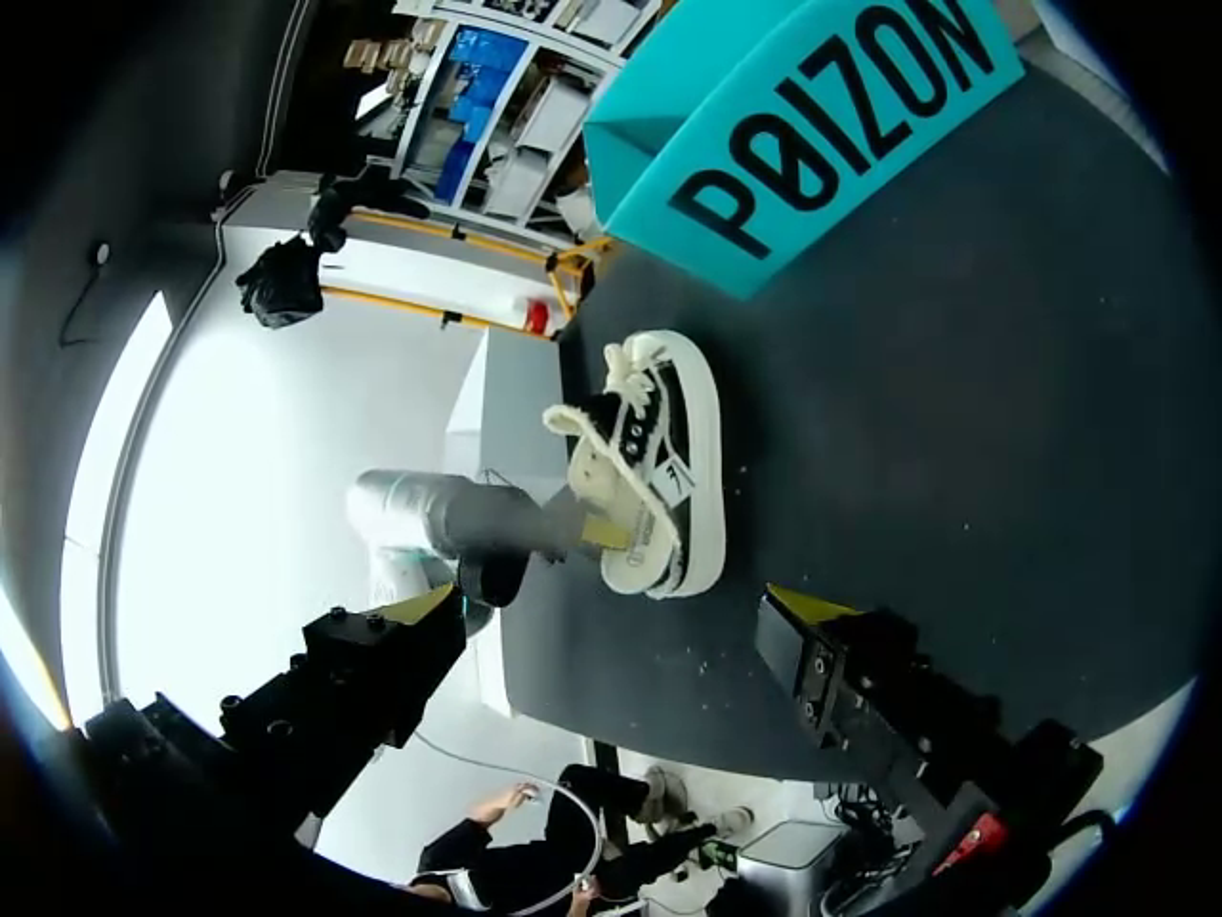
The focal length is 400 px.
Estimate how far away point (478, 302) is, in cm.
227.9
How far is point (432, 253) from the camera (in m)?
1.969
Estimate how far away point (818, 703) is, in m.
0.066
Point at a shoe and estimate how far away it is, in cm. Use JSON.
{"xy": [646, 457], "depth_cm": 32.5}
